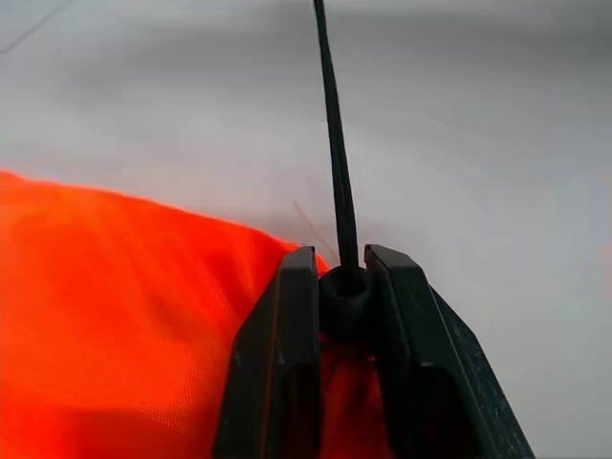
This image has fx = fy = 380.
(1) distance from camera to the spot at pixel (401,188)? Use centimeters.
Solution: The depth is 13.4 centimeters.
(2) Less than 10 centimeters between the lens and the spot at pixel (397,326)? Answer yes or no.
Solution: Yes.
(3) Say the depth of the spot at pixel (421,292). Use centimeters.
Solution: Roughly 7.0 centimeters from the viewpoint.
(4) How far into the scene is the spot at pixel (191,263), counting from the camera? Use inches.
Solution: Approximately 4.3 inches.
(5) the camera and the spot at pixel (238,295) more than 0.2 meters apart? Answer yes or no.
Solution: No.
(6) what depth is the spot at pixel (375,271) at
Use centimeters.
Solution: I'd estimate 8.0 centimeters.
